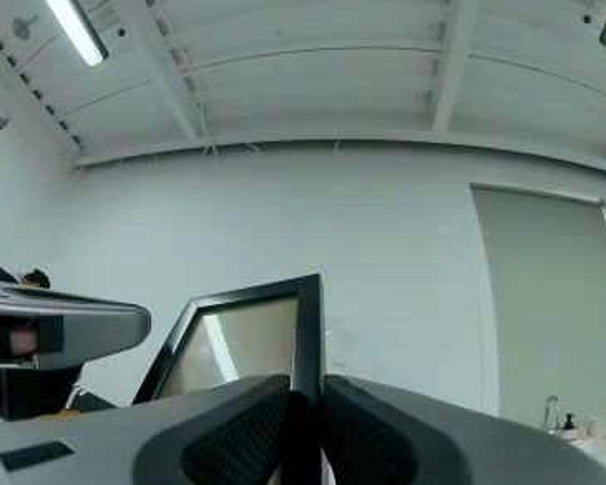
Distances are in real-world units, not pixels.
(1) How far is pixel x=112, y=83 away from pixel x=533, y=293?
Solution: Roughly 3.65 metres.
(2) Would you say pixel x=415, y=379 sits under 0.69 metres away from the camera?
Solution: No.
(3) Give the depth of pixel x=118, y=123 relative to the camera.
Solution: Roughly 2.18 metres.
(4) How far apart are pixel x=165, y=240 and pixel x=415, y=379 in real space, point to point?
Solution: Roughly 1.88 metres.
